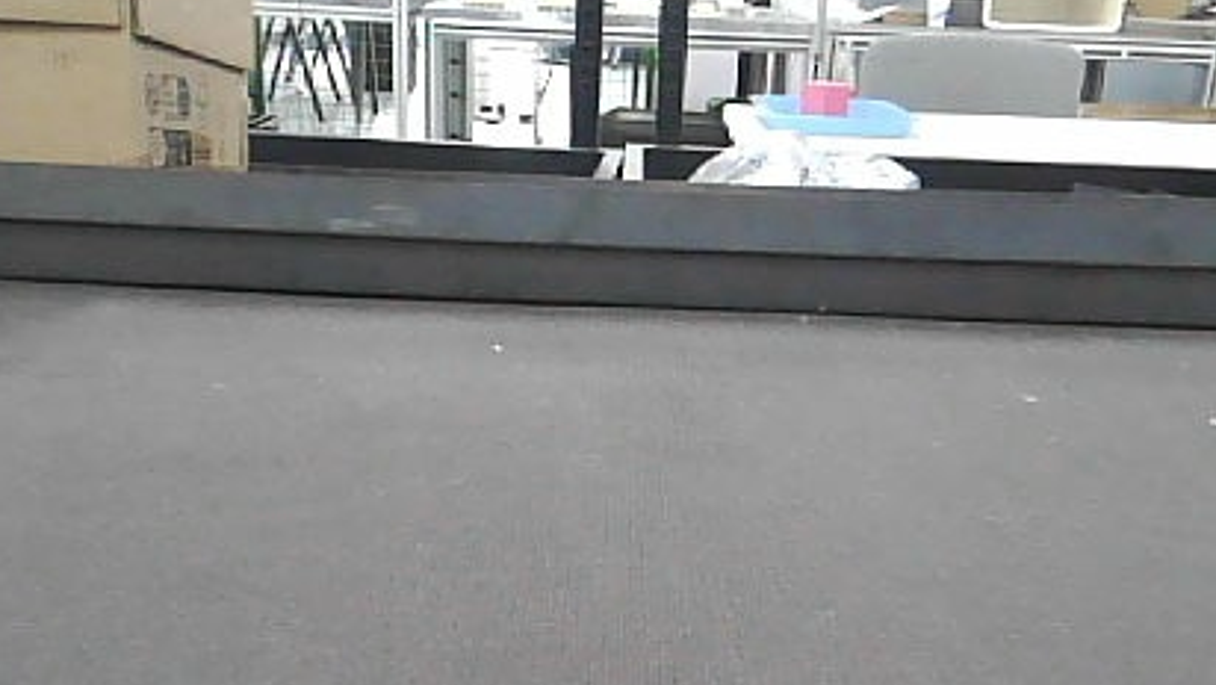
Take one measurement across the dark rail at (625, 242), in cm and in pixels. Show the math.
Actual size ~ 7.7 cm
Edge pixels: (624, 306), (627, 185)
Size in the image = sqrt((627 - 624)**2 + (306 - 185)**2) = 121 px
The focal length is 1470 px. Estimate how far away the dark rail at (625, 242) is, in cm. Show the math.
Depth = focal length * actual size / size in the image = 1470 * 7.7 / 121 = 93.5 cm
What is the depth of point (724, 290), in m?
0.946
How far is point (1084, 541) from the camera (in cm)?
61.3
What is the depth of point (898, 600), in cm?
55.3
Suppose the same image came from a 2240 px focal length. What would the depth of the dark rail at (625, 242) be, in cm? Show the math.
Depth = focal length * actual size / size in the image = 2240 * 7.7 / 121 = 142.5 cm
